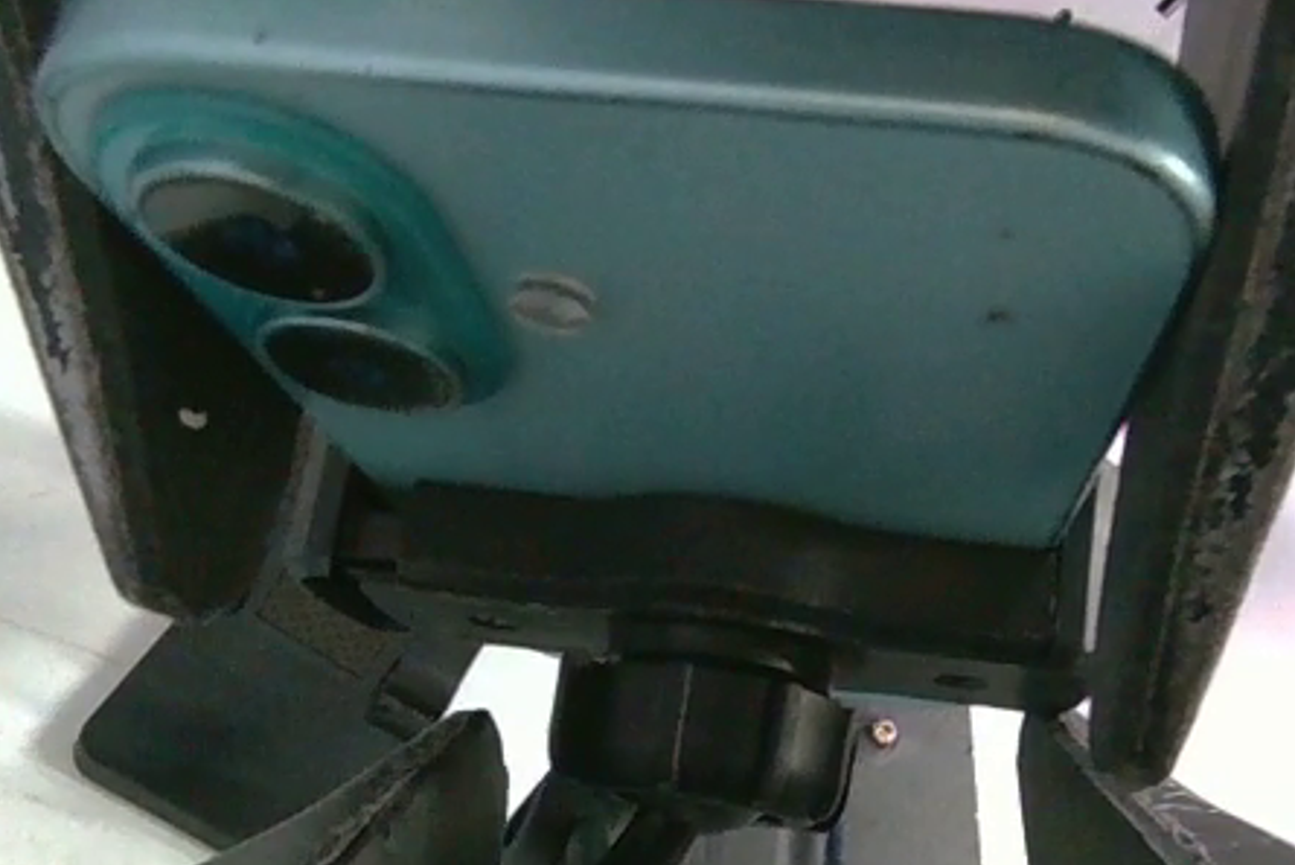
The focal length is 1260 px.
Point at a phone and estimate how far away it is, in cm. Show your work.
Location: (635, 243)
Opposite edges: (104, 199), (1179, 296)
Apparent span = √((1179 - 104)² + (296 - 199)²) = 1079 px
Physical span ≈ 6.6 cm
Depth = focal length × physical span / apparent span = 1260 × 6.6 / 1079 = 7.7 cm
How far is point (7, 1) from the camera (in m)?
0.076
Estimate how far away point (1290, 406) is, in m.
0.073
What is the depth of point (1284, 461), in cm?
7.5
